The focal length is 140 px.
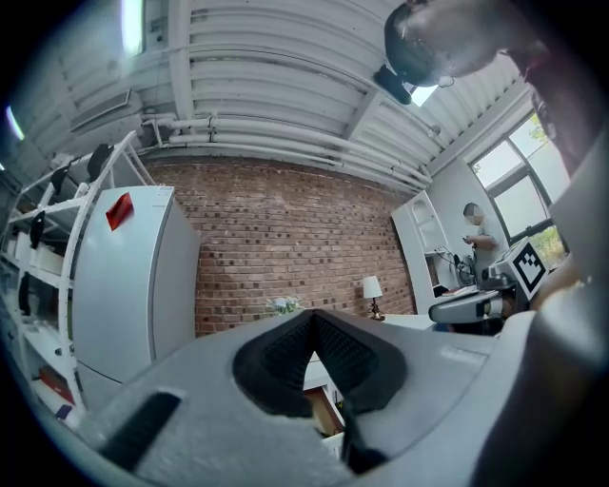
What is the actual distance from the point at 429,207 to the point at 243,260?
186.3 centimetres

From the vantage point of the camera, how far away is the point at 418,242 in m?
1.37

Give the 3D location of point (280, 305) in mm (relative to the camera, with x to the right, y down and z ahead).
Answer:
(-156, 396, 817)

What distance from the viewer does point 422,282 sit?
4.232 feet

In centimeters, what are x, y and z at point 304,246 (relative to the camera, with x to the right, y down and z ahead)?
(-0.9, 5.5, 125.2)

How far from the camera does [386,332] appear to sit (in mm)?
62

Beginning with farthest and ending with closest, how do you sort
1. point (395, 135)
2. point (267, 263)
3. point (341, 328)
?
point (395, 135), point (267, 263), point (341, 328)

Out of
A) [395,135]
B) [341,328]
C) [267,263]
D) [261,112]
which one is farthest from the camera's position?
[395,135]

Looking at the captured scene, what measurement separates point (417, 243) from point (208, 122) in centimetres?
244.5

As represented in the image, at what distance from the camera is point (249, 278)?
39.99 inches

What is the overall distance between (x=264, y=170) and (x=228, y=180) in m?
0.39

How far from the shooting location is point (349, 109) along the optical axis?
1301 mm

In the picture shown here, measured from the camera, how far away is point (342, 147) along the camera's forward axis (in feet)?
5.12

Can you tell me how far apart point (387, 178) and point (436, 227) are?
1.12 metres

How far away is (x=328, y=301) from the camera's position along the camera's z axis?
113.2cm

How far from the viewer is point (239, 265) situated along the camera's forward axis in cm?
102.3

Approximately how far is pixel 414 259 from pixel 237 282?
5.901 feet

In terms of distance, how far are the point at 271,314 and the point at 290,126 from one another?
1.66 meters

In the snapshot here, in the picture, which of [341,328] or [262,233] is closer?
[341,328]

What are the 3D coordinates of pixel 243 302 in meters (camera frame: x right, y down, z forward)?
(-0.452, 0.450, 0.937)

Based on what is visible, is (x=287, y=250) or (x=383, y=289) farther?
(x=383, y=289)

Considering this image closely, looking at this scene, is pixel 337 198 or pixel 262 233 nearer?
pixel 262 233

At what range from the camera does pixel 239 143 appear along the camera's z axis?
1.21m
